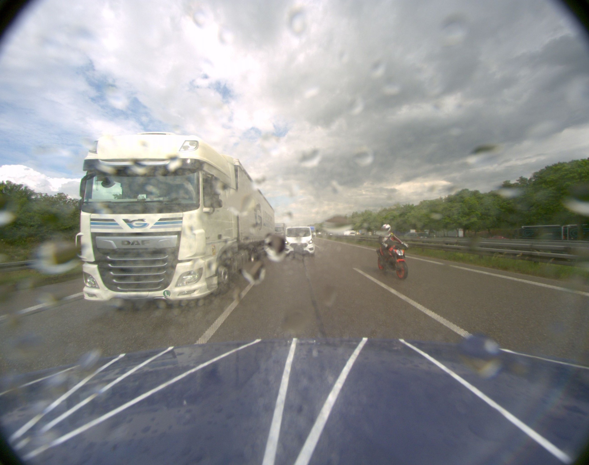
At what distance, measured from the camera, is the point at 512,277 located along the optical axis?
22.2 ft

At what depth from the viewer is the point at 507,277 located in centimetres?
685

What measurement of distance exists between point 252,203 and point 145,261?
5801 millimetres

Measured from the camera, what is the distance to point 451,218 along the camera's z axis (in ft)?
154

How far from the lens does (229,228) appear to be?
5901 mm

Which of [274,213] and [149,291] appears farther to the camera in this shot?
[274,213]

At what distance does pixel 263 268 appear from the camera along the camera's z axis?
33.1 ft

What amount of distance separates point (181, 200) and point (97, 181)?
7.71 ft

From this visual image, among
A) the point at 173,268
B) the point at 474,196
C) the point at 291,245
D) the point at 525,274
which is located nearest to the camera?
the point at 173,268

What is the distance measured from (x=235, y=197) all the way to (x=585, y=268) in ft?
32.3

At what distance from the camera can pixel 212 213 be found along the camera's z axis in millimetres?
4268

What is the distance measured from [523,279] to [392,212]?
78.3 m

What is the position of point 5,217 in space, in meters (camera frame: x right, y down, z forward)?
(-17.84, -1.04, 12.73)

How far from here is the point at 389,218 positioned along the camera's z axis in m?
78.9

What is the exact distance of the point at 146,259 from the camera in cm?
396

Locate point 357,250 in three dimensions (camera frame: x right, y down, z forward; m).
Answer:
(5.05, 1.26, 16.89)

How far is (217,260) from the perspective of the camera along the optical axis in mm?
4906

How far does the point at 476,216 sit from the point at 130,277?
59872 mm

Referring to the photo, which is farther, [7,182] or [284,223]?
[284,223]

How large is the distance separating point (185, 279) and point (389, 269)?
19.8ft

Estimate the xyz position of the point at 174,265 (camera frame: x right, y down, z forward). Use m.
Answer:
(-2.30, 0.58, 3.94)

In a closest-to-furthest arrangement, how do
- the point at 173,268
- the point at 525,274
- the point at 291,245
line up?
1. the point at 173,268
2. the point at 525,274
3. the point at 291,245

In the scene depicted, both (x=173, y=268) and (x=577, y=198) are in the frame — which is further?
(x=577, y=198)
